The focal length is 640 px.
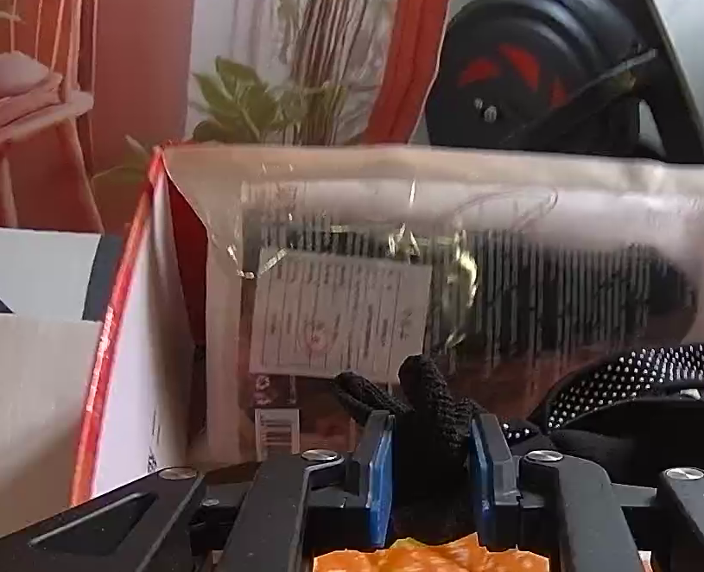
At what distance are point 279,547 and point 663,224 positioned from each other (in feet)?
0.88

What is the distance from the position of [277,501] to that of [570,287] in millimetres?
221

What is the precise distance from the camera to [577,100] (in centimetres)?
98.2

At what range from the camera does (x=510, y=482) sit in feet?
0.35

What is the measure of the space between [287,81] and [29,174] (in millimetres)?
337

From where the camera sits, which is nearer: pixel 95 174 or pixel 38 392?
pixel 38 392

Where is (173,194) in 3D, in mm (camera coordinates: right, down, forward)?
(-77, -38, 267)

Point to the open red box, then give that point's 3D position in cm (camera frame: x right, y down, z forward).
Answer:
[120, 347], at (-7.1, 1.9, 18.9)

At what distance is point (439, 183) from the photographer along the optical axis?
26.8 cm

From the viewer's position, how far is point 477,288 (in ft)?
0.90

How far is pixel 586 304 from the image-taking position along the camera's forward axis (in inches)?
11.05

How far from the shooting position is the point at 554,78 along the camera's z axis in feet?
3.38

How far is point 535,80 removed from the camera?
3.490 ft

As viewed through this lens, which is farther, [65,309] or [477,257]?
[65,309]

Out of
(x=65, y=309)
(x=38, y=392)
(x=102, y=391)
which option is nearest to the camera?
(x=102, y=391)

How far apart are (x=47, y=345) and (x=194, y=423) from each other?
127 mm

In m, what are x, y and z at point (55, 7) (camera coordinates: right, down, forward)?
(-0.305, -0.274, 0.557)

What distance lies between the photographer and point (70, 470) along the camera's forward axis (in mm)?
284
